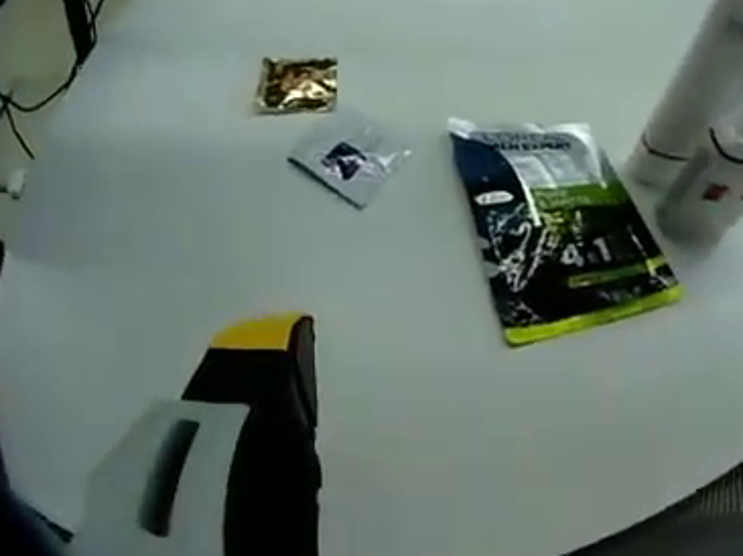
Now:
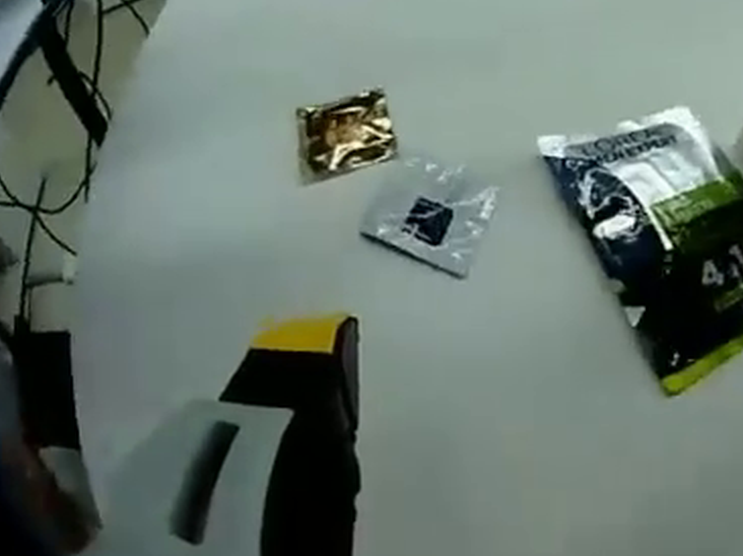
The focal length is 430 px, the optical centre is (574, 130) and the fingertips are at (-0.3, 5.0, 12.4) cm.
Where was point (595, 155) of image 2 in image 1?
[494, 142]
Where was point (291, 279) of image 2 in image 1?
[224, 181]
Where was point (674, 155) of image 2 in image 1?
[564, 157]
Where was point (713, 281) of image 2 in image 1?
[573, 261]
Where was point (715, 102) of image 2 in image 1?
[617, 126]
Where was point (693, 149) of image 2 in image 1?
[583, 156]
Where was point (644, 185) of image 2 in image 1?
[530, 173]
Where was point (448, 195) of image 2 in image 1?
[367, 145]
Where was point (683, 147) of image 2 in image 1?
[574, 152]
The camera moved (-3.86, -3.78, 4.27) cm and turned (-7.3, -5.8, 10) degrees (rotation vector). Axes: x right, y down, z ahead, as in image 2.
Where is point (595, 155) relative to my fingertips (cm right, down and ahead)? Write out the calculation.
Same point in image 1: (494, 142)
Lens distortion: small
Corrected for the turn = (494, 142) rotated by (7.3, 5.8, -10) degrees = (537, 97)
Disparity in x = 537 - 595 = -58 px
Pixels from centre = 537 - 574 = -37 px
Depth = (focal length · move right - pixels from centre · move ahead) / disparity = (430 · (-3.86) - (-37) · 4.27) / (-58) = (-1659.8 - (-157.99)) / (-58) = -1501.81 / (-58) = 25.9 cm
Right of the camera = (x - centre x) · depth / focal length = (595 - 574) · 25.9 / 430 = 1.3 cm
Down from the camera = (y - centre y) · depth / focal length = (155 - 130) · 25.9 / 430 = 1.5 cm
From the fingertips = (right, down, depth) - fingertips = (1.3, 1.5, 25.9) - (-0.3, 5.0, 12.4) = (1.6, -3.5, 13.5) cm
Between the fingers? no
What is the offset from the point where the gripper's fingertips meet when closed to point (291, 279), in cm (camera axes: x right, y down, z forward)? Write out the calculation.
Same point in image 1: (224, 181)
Lens distortion: significant, but it mostly cancels in the depth
Corrected for the turn = (224, 181) rotated by (7.3, 5.8, -10) degrees = (303, 176)
Disparity in y = 176 - 279 = -103 px
Pixels from centre = 176 - 130 = 46 px
Depth = (focal length · move down - pixels from centre · move ahead) / disparity = (430 · (-3.78) - 46 · 4.27) / (-103) = (-1625.4 - 196.42) / (-103) = -1821.82 / (-103) = 17.7 cm
Right of the camera ≈ -14.6 cm
Down from the camera ≈ 7.7 cm
From the fingertips = (right, down, depth) - fingertips = (-14.6, 7.7, 17.7) - (-0.3, 5.0, 12.4) = (-14.3, 2.7, 5.3) cm
Between the fingers? no
